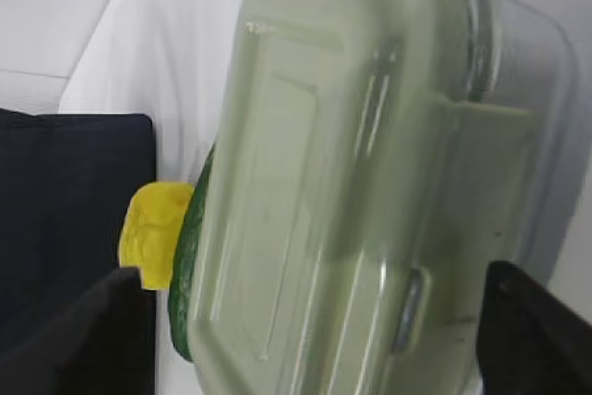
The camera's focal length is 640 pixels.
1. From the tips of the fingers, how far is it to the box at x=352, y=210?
I estimate 22 mm.
